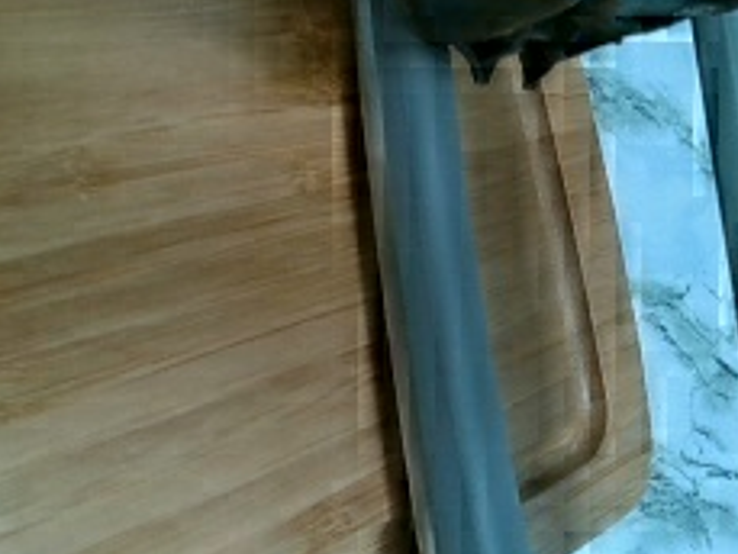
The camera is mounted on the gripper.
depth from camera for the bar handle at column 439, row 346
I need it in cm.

Looks like 17.2 cm.

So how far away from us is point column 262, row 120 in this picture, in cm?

Depth: 17.3 cm.

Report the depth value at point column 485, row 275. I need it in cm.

20.3 cm.

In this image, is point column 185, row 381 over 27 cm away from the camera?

nope

